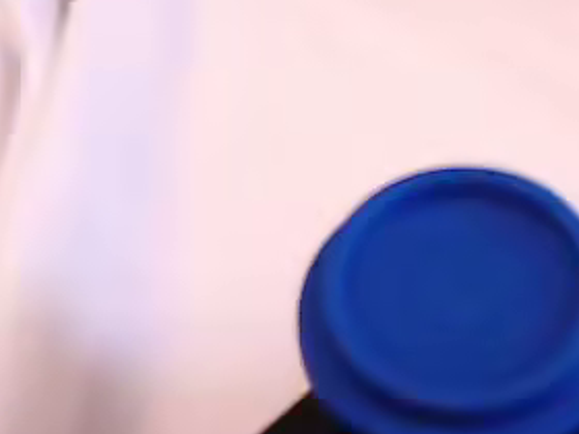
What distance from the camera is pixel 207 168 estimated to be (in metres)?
0.165

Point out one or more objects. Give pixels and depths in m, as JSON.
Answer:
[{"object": "capsule", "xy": [466, 321], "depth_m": 0.084}]

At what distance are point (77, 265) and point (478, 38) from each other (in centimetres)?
8.4

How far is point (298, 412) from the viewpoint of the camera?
114mm

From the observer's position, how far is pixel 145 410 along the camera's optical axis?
0.136 meters

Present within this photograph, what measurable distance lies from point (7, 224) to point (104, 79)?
35 millimetres

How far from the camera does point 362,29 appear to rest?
0.182 metres

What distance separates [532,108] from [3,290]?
91 mm

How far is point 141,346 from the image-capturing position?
0.470 feet

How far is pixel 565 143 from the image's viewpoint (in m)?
0.156

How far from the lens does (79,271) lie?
0.151 metres

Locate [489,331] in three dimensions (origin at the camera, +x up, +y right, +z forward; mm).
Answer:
(-10, 18, 83)

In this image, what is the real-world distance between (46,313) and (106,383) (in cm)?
1.5

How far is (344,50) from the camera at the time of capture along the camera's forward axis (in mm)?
179

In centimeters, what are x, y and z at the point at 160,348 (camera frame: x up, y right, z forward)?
(-1.9, -1.9, 14.3)
